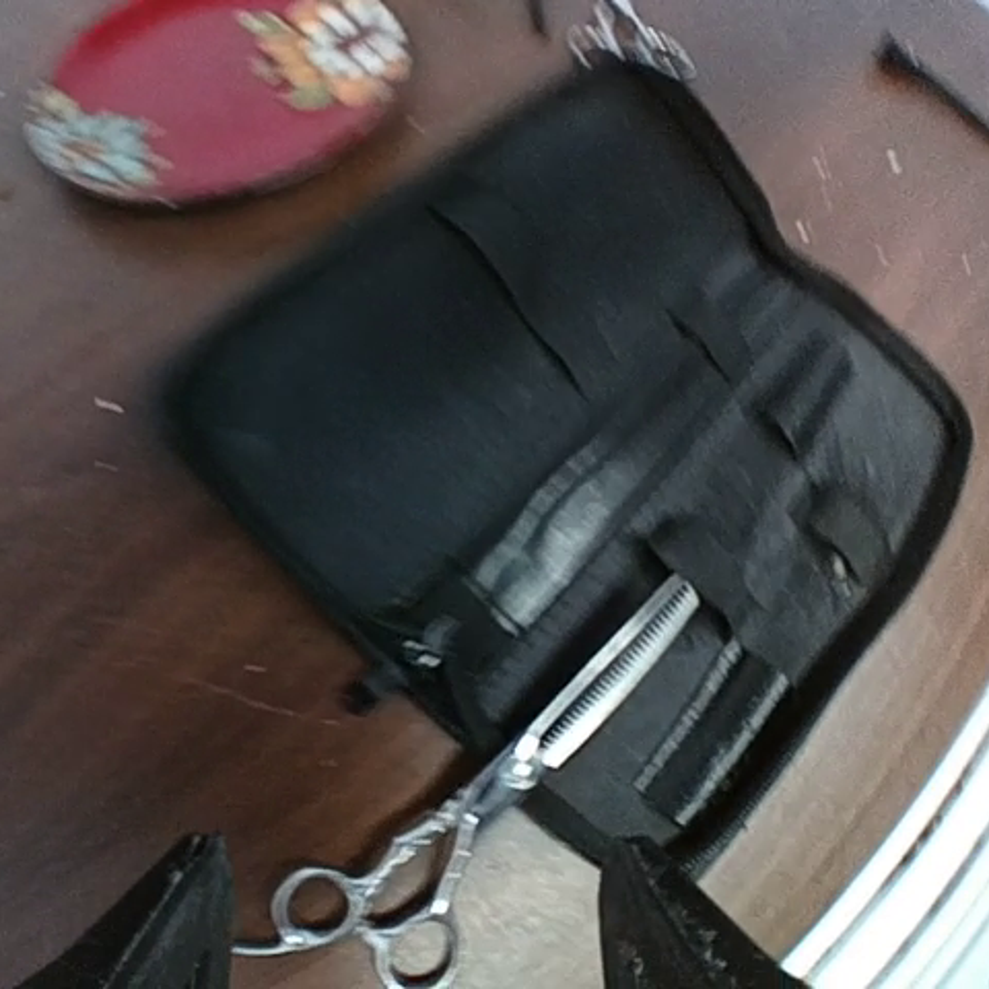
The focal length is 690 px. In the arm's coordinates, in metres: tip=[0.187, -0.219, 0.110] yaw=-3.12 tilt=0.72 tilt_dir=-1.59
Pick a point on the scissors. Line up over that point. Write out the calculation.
Scissors: at (608, 678)
Going straight down, the gripper lands at: (403, 799)
Gap right in the picture ≈ 0.058 m
Gap up in the picture ≈ 0.034 m
Picture right, in the arm's axes = (cos(yaw), sin(yaw)) = (cos(-3.12), sin(-3.12)) = (-1.000, -0.022)
Picture up, in the arm's axes = (-sin(yaw), cos(yaw)) = (0.022, -1.000)
Move = gap right × picture right + gap up × picture up = 0.058 × (-1.000, -0.022) + 0.034 × (0.022, -1.000) = (-0.057, -0.035) m
Target = tip + move = (0.187, -0.219) + (-0.057, -0.035) = (0.130, -0.254) m
Length of the move = √((-0.057)² + (-0.035)²) = 0.067 m
Lined up already (within 0.02 m)? 0.067 ≥ 0.02, so no
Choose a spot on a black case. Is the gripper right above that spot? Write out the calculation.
Black case: at (563, 382)
Going straight down, the gripper lands at: (403, 799)
Gap right in the picture ≈ 0.047 m
Gap up in the picture ≈ 0.121 m
Picture right, in the arm's axes = (cos(yaw), sin(yaw)) = (cos(-3.12), sin(-3.12)) = (-1.000, -0.022)
Picture up, in the arm's axes = (-sin(yaw), cos(yaw)) = (0.022, -1.000)
Move = gap right × picture right + gap up × picture up = 0.047 × (-1.000, -0.022) + 0.121 × (0.022, -1.000) = (-0.044, -0.122) m
Target = tip + move = (0.187, -0.219) + (-0.044, -0.122) = (0.143, -0.341) m
Length of the move = √((-0.044)² + (-0.122)²) = 0.130 m
Lined up (within 0.02 m)? 0.130 ≥ 0.02, so no
